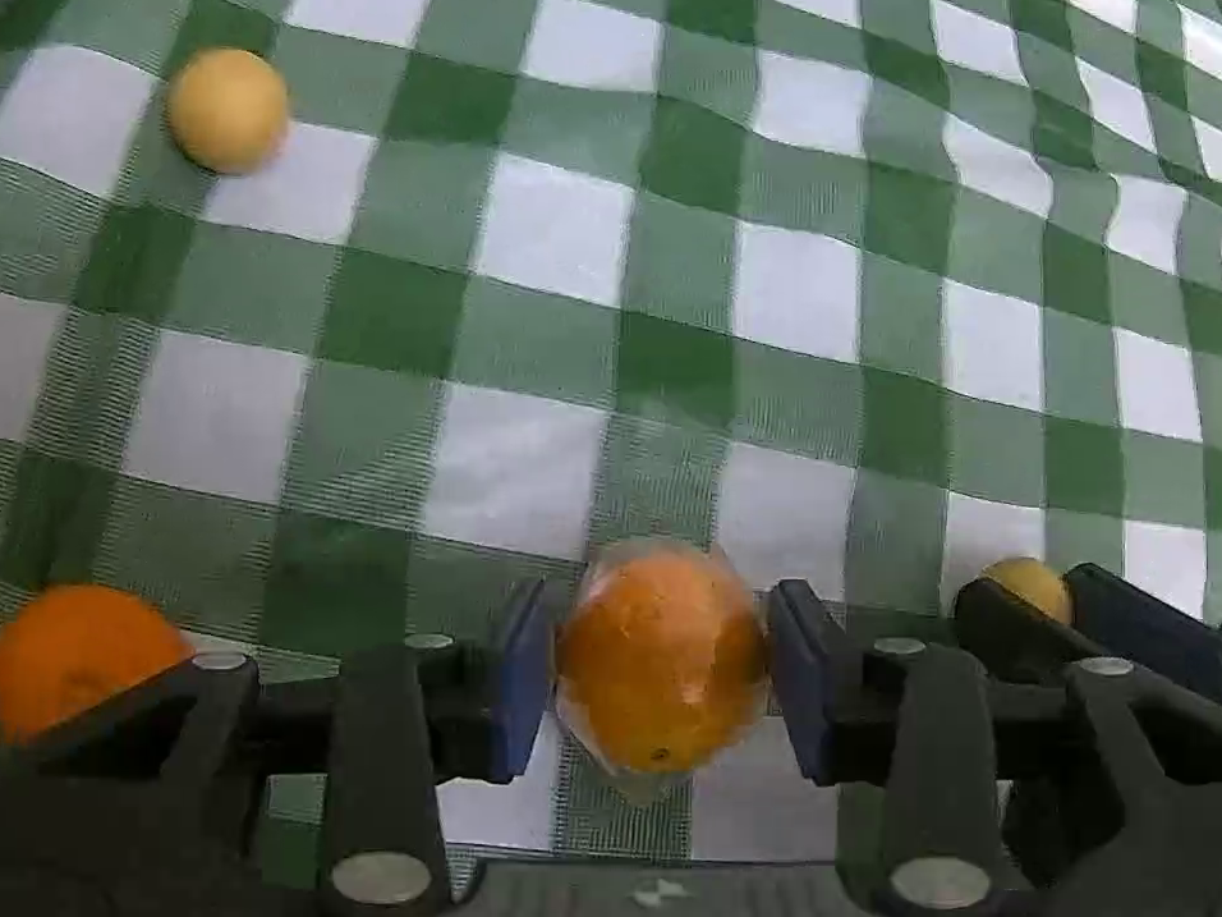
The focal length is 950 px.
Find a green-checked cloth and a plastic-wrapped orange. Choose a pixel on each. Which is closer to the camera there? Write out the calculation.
Green-checked cloth: pixel (821, 159), depth ≈ 24.9 cm
Plastic-wrapped orange: pixel (661, 670), depth ≈ 13.4 cm
Compare the depths: 13.4 < 24.9
Closer: plastic-wrapped orange
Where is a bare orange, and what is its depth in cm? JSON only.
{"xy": [79, 658], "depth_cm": 12.6}
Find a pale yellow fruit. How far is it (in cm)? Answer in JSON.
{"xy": [229, 110], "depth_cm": 18.1}
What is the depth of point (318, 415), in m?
0.182
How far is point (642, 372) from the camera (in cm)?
21.0
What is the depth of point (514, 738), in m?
0.098
